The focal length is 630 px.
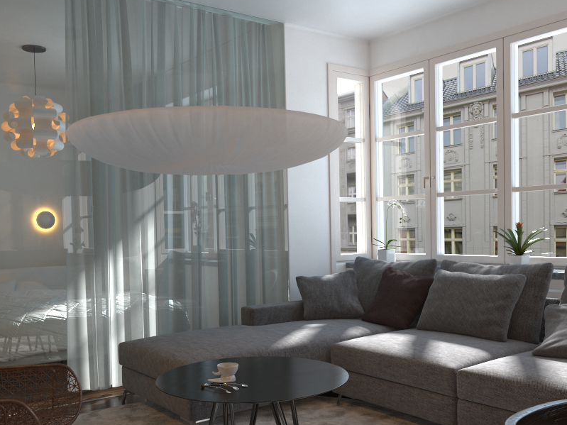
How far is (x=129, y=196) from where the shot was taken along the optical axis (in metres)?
4.35

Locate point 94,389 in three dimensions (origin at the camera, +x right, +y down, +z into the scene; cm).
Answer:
(-127, 119, 414)

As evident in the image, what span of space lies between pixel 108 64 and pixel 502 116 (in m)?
2.82

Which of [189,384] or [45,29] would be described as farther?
[45,29]

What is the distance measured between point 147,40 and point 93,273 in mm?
1664

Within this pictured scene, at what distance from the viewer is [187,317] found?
4.58 metres

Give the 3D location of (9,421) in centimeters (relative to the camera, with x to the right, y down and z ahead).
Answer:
(-112, 86, 253)

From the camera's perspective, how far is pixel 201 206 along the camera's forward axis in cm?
468

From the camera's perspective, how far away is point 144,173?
14.5ft

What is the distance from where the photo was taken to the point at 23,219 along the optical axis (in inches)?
154

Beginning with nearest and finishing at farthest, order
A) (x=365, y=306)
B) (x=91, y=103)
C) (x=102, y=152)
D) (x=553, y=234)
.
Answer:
(x=102, y=152) → (x=91, y=103) → (x=365, y=306) → (x=553, y=234)

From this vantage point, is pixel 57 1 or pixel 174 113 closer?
pixel 174 113

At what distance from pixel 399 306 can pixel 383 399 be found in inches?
36.0

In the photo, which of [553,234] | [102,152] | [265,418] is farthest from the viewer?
[553,234]

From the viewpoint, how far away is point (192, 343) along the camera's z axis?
3753 mm

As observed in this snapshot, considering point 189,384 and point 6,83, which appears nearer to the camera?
point 189,384

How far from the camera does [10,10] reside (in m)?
3.94

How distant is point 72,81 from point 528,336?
3.26 meters

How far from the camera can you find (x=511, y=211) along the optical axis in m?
4.56

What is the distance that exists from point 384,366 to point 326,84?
279 cm

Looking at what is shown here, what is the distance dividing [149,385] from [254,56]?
8.78 feet

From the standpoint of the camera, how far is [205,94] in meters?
4.74

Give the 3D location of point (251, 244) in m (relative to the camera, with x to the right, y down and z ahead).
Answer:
(-0.25, 0.25, 4.93)
